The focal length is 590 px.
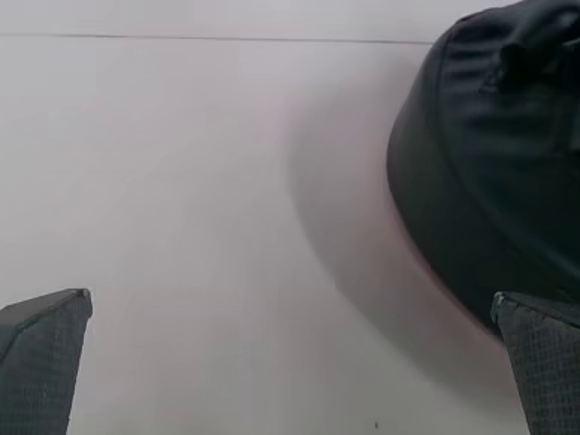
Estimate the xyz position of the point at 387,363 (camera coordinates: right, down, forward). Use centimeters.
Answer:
(3.5, 5.2, 21.0)

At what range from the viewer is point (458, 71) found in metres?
0.237

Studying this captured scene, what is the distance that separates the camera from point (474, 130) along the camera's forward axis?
21.7cm

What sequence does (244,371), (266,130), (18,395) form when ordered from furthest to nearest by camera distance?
1. (266,130)
2. (244,371)
3. (18,395)

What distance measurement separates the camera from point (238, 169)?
0.851 feet

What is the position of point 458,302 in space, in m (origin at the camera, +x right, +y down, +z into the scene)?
(0.067, 0.035, 0.242)

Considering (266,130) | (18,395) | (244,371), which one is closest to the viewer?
(18,395)

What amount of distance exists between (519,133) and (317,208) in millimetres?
84

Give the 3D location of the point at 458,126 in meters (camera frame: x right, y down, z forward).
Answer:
(0.060, -0.032, 0.219)

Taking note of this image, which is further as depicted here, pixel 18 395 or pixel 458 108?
pixel 458 108

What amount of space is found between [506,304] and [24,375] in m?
0.077

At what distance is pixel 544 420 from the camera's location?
8.8 centimetres

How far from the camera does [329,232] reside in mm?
249

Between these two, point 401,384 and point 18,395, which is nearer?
point 18,395

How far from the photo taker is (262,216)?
24.4 cm

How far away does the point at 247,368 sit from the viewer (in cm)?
18.9

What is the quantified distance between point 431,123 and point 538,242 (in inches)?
2.38

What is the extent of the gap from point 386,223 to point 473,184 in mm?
63

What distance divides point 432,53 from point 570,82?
0.184 ft

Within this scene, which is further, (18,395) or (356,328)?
(356,328)

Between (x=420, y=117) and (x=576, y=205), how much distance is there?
6.5cm

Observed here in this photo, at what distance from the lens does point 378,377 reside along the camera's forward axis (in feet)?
0.668

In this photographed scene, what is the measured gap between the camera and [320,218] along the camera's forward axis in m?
0.253
